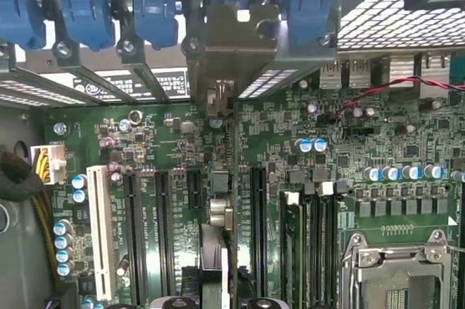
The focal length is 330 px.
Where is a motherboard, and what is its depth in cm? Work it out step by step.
Pixel: (337, 212)
Edges: (56, 238), (460, 216)
Size in pixels = √((460 - 56)² + (238 - 216)²) = 405 px
Actual size ≈ 27.0 cm
Depth = focal length × actual size / size in pixels = 330 × 27.0 / 405 = 22.0 cm
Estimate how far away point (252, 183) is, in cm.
21.2
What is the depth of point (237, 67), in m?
0.12
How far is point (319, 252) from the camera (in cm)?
22.0
